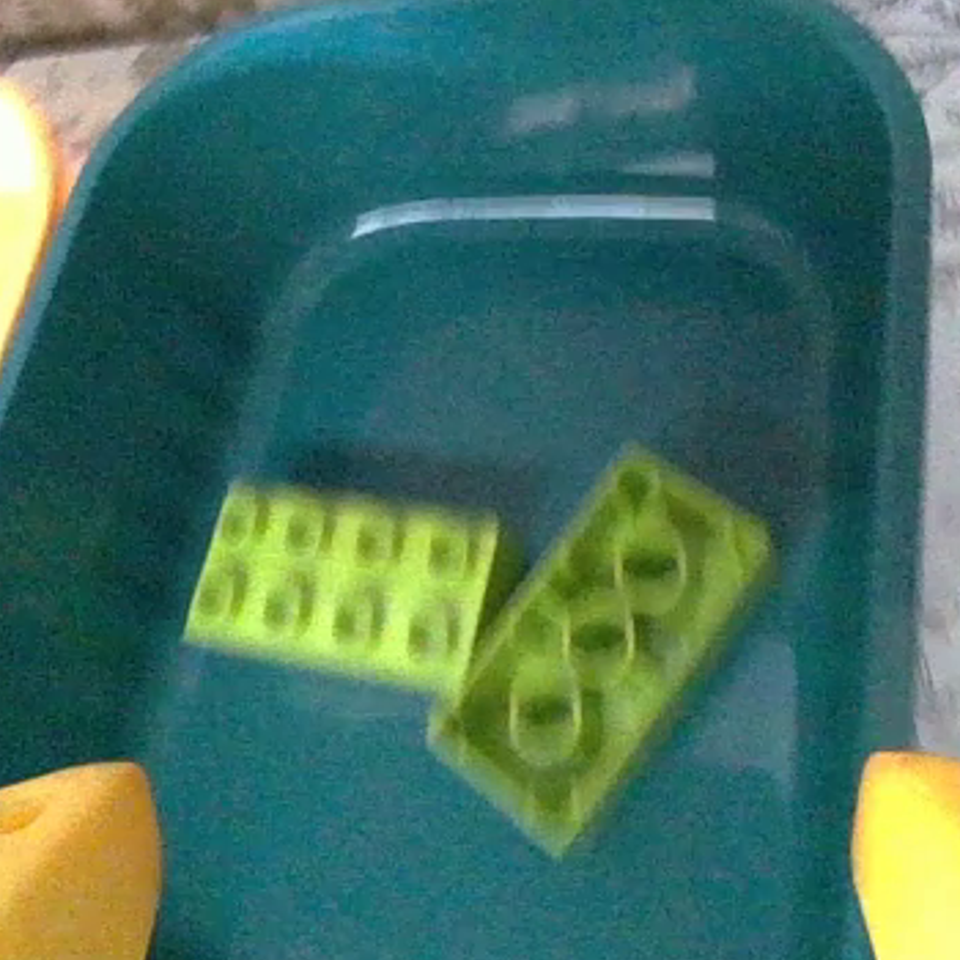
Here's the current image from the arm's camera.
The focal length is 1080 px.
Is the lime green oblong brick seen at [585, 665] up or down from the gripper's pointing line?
down
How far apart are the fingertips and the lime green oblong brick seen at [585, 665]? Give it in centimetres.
around 10.0 centimeters
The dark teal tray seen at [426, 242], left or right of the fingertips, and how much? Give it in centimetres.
left 1.6 centimeters
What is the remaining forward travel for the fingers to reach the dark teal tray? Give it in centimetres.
around 18.3 centimeters
